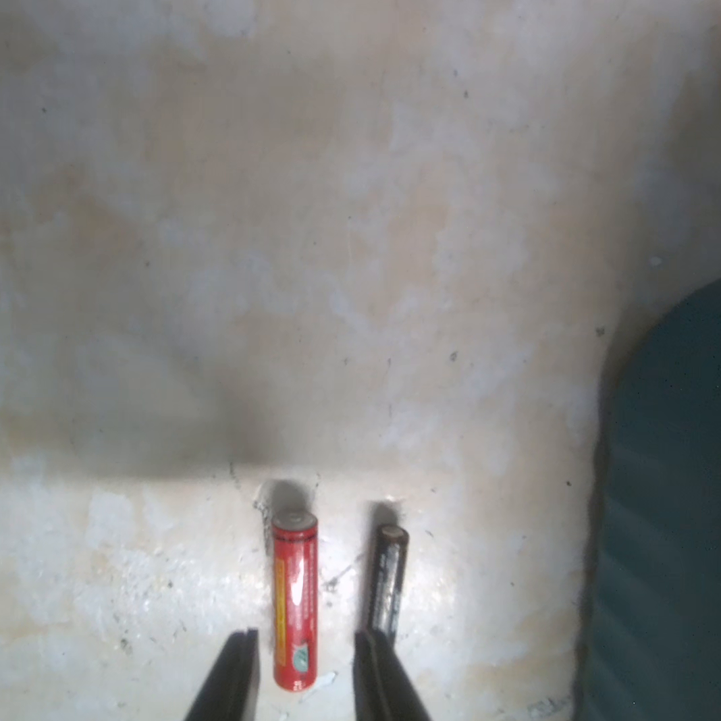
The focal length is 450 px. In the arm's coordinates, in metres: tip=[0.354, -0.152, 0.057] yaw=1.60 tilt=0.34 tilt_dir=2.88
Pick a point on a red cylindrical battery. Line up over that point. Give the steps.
Red cylindrical battery: pixel (291, 524)
Where the gripper would land: (308, 576)
Gap right in the picture: about -0.005 m
Gap up in the picture: about 0.013 m
Picture right, in the arm's axes = (cos(yaw), sin(yaw)) = (cos(1.60), sin(1.60)) = (-0.029, 1.000)
Picture up, in the arm's axes = (-sin(yaw), cos(yaw)) = (-1.000, -0.029)
Move = gap right * picture right + gap up * picture up = -0.005 * (-0.029, 1.000) + 0.013 * (-1.000, -0.029) = (-0.013, -0.005) m
New position = tip + move = (0.354, -0.152) + (-0.013, -0.005) = (0.341, -0.157) m
Distance to move = sqrt((-0.013)^2 + (-0.005)^2) = 0.014 m
Lined up before the move (within 0.02 m)? 0.014 < 0.02, so yes
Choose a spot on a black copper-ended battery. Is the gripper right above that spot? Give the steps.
Black copper-ended battery: pixel (390, 536)
Where the gripper would land: (308, 576)
Gap right in the picture: about 0.023 m
Gap up in the picture: about 0.007 m
Picture right, in the arm's axes = (cos(yaw), sin(yaw)) = (cos(1.60), sin(1.60)) = (-0.029, 1.000)
Picture up, in the arm's axes = (-sin(yaw), cos(yaw)) = (-1.000, -0.029)
Move = gap right * picture right + gap up * picture up = 0.023 * (-0.029, 1.000) + 0.007 * (-1.000, -0.029) = (-0.008, 0.023) m
New position = tip + move = (0.354, -0.152) + (-0.008, 0.023) = (0.346, -0.129) m
Distance to move = sqrt((-0.008)^2 + 0.023^2) = 0.024 m
Lined up (within 0.02 m)? 0.024 >= 0.02, so no
